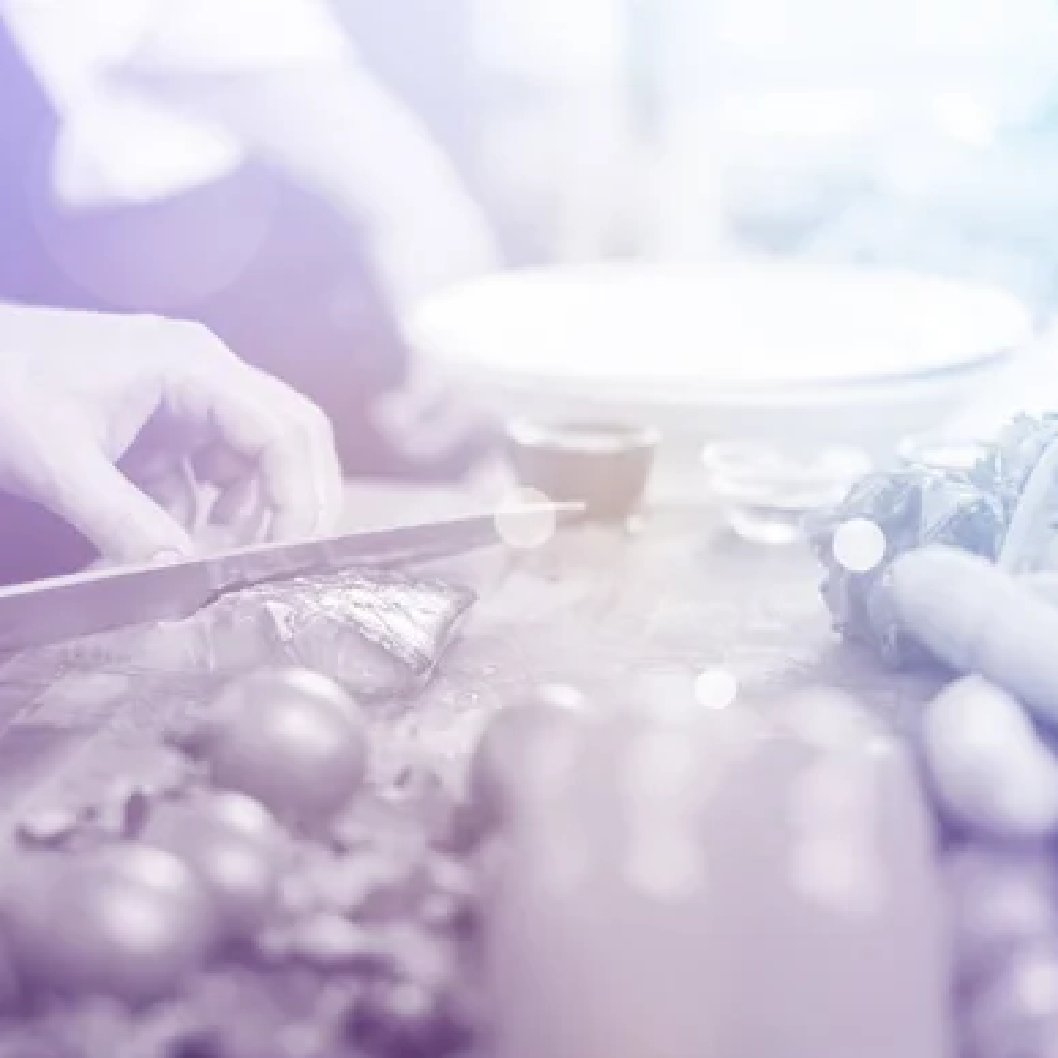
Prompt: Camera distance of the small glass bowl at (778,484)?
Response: Around 1090 mm

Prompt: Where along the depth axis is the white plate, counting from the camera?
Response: Around 1101 mm

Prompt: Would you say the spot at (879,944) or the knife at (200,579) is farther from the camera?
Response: The knife at (200,579)

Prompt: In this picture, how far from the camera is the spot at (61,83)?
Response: Around 1076 mm

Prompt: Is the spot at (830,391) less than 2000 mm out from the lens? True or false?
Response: True

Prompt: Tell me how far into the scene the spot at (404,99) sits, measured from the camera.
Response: Around 1084 mm

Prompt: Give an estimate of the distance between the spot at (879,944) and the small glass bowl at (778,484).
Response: Around 363 mm

